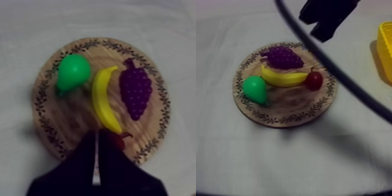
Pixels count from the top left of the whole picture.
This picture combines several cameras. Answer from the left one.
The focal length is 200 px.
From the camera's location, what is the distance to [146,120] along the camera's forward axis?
0.439 m

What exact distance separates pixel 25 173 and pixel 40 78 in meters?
0.200

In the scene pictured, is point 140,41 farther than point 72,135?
Yes

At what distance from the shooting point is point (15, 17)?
43.1 centimetres

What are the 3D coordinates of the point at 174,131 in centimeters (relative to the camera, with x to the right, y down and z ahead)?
(18.2, 8.0, 45.3)

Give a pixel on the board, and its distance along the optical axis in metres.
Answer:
[75, 117], 0.416 metres

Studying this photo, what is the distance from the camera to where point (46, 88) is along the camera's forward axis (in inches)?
16.13

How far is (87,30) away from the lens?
45.8 cm

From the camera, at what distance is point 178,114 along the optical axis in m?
0.463

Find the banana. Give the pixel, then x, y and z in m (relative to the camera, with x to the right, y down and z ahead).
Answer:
[104,106], at (0.012, 0.017, 0.399)

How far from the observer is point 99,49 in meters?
0.450

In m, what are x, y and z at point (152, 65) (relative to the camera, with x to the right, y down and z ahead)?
(0.128, -0.077, 0.464)

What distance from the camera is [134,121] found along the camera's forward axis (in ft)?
1.432

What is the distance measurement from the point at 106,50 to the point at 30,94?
0.194 meters

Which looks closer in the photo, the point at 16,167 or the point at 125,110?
the point at 16,167

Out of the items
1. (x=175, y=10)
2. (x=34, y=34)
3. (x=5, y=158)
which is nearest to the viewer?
(x=5, y=158)

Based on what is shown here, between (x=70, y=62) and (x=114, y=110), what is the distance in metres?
0.141

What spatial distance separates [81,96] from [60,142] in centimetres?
10.5

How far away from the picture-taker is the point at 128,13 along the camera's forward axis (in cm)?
49.1
